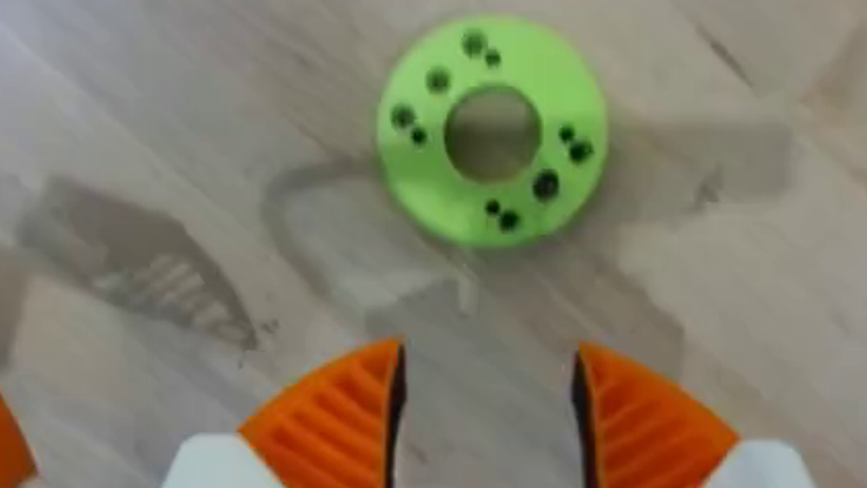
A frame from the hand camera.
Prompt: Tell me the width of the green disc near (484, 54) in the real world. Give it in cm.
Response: about 8.7 centimeters

